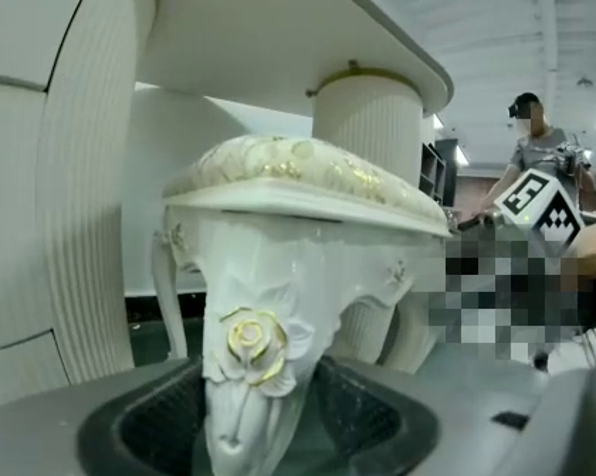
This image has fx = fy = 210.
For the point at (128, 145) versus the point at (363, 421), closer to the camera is the point at (363, 421).
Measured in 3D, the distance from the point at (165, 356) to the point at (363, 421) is 556 mm.
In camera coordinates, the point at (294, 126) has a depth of 807 mm.
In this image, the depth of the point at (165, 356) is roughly 427 mm.
